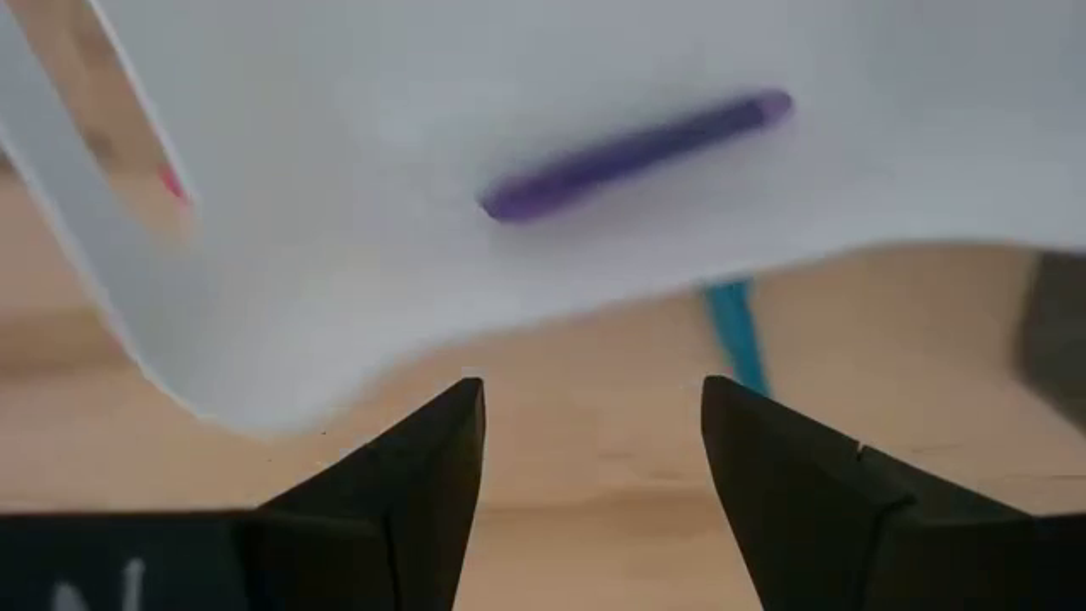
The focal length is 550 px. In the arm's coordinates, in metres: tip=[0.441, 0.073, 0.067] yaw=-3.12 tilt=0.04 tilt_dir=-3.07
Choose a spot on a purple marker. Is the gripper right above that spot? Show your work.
Purple marker: pixel (533, 194)
Going straight down, the gripper lands at: (570, 290)
Offset right in the picture ≈ -0.012 m
Offset up in the picture ≈ 0.032 m
Picture right, in the arm's axes = (cos(yaw), sin(yaw)) = (cos(-3.12), sin(-3.12)) = (-1.000, -0.022)
Picture up, in the arm's axes = (-sin(yaw), cos(yaw)) = (0.022, -1.000)
Move = offset right × picture right + offset up × picture up = -0.012 × (-1.000, -0.022) + 0.032 × (0.022, -1.000) = (0.013, -0.032) m
Goal = tip + move = (0.441, 0.073) + (0.013, -0.032) = (0.454, 0.041) m
Distance to move = √(0.013² + (-0.032)²) = 0.035 m
Lined up (within 0.02 m)? 0.035 ≥ 0.02, so no
